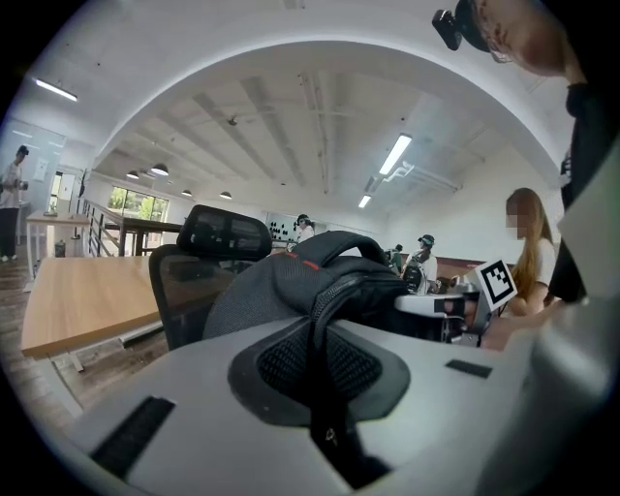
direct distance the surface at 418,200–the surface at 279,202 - 531 cm
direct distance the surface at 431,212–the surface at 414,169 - 176 cm
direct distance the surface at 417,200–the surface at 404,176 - 209 cm
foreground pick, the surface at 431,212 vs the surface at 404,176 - the surface at 404,176
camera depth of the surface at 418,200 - 387 cm
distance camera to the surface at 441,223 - 279 cm
